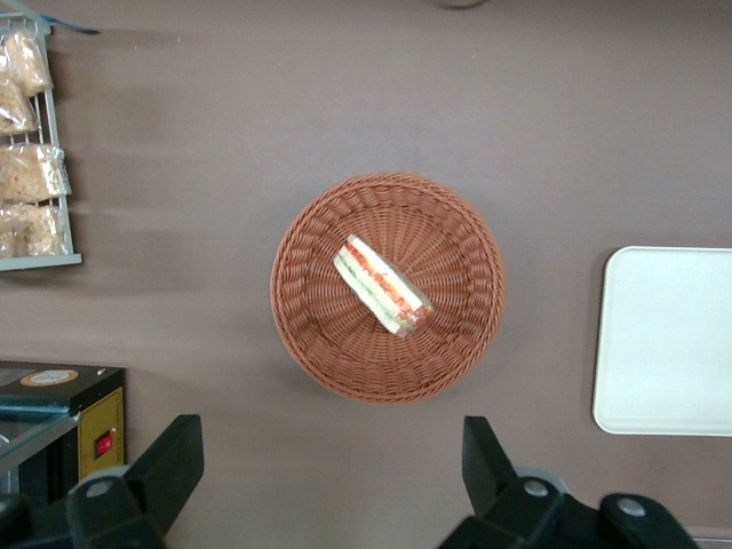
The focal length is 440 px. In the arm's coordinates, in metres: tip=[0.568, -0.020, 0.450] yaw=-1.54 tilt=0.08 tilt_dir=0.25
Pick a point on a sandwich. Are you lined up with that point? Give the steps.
Sandwich: pixel (384, 285)
Going straight down, the gripper lands at: (362, 298)
Gap right in the picture ≈ 0.025 m
Gap up in the picture ≈ 0.015 m
Picture right, in the arm's axes = (cos(yaw), sin(yaw)) = (cos(-1.54), sin(-1.54)) = (0.031, -1.000)
Picture up, in the arm's axes = (-sin(yaw), cos(yaw)) = (1.000, 0.031)
Move = gap right × picture right + gap up × picture up = 0.025 × (0.031, -1.000) + 0.015 × (1.000, 0.031) = (0.016, -0.025) m
Target = tip + move = (0.568, -0.020) + (0.016, -0.025) = (0.584, -0.045) m
Distance to move = √(0.016² + (-0.025)²) = 0.030 m
Lined up (within 0.02 m)? 0.030 ≥ 0.02, so no
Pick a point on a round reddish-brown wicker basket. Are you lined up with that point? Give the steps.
Round reddish-brown wicker basket: pixel (310, 308)
Going straight down, the gripper lands at: (362, 298)
Gap right in the picture ≈ -0.073 m
Gap up in the picture ≈ -0.024 m
Picture right, in the arm's axes = (cos(yaw), sin(yaw)) = (cos(-1.54), sin(-1.54)) = (0.031, -1.000)
Picture up, in the arm's axes = (-sin(yaw), cos(yaw)) = (1.000, 0.031)
Move = gap right × picture right + gap up × picture up = -0.073 × (0.031, -1.000) + (-0.024) × (1.000, 0.031) = (-0.026, 0.072) m
Target = tip + move = (0.568, -0.020) + (-0.026, 0.072) = (0.542, 0.052) m
Distance to move = √((-0.026)² + 0.072²) = 0.077 m
Lined up (within 0.02 m)? 0.077 ≥ 0.02, so no
